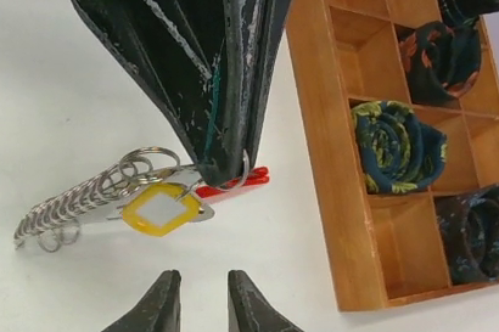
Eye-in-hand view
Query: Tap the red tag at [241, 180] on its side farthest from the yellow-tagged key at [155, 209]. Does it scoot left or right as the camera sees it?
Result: left
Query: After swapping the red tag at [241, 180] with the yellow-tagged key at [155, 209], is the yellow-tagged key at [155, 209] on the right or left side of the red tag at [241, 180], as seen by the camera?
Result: right
